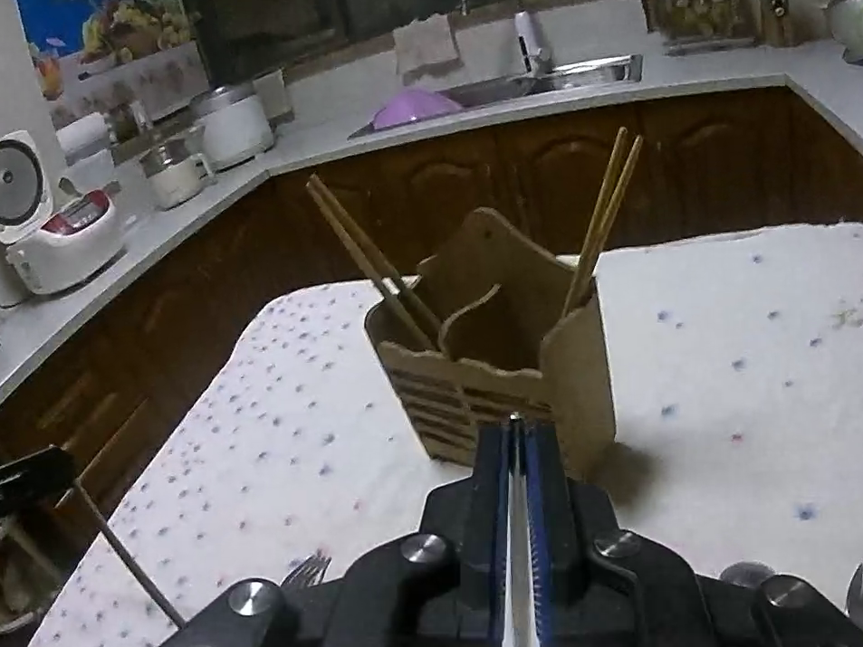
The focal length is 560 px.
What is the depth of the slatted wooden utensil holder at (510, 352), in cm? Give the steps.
True span ≈ 18.4 cm
Opposite edges: (419, 276), (598, 461)
Span in pixels = √((598 - 419)² + (461 - 276)²) = 257 px
Depth = focal length × true span / span in pixels = 560 × 18.4 / 257 = 40.1 cm
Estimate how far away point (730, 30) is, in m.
1.39
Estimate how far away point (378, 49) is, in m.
1.82
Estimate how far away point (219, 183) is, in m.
1.53
